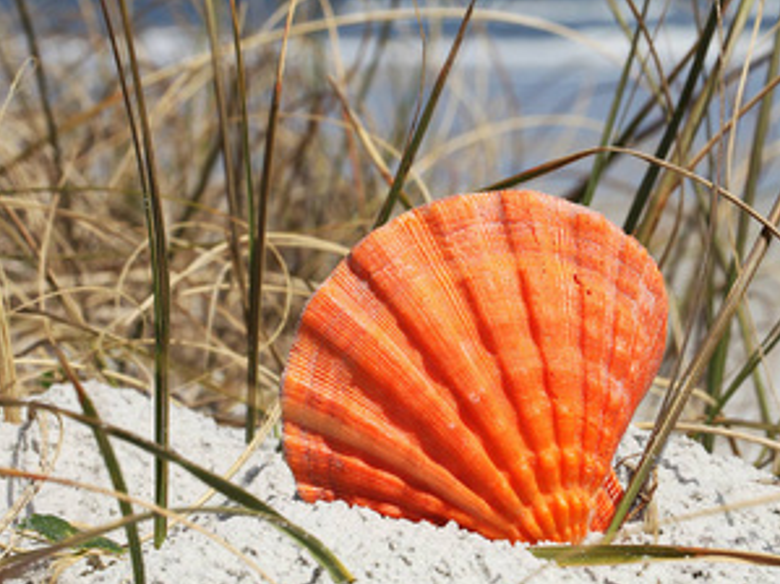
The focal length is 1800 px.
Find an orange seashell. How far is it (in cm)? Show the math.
Location: (476, 366)
Opposite edges: (288, 460), (661, 277)
Size in pixels = √((661 − 288)² + (460 − 277)²) = 415 px
Physical size ≈ 8.2 cm
Distance from the camera = focal length × physical size ÷ size in pixels = 1800 × 8.2 ÷ 415 = 35.6 cm
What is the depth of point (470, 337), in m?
0.355
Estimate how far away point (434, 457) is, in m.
0.353
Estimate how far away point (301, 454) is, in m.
0.357
